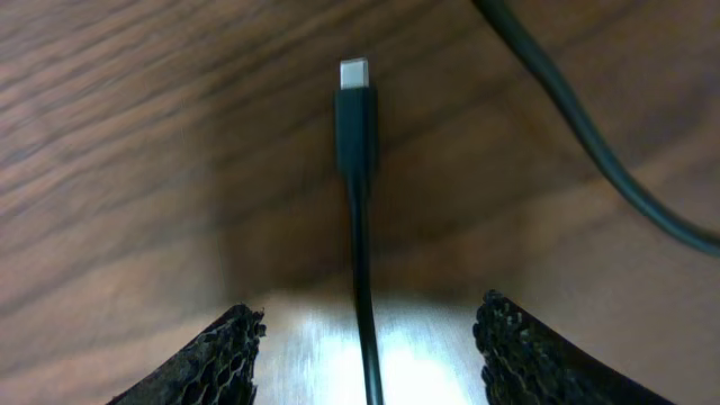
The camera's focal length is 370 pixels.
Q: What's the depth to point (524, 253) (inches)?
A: roughly 4.2 in
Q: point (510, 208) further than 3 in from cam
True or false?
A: true
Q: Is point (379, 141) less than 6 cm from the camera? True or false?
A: false
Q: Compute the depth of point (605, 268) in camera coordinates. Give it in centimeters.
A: roughly 10.7 cm
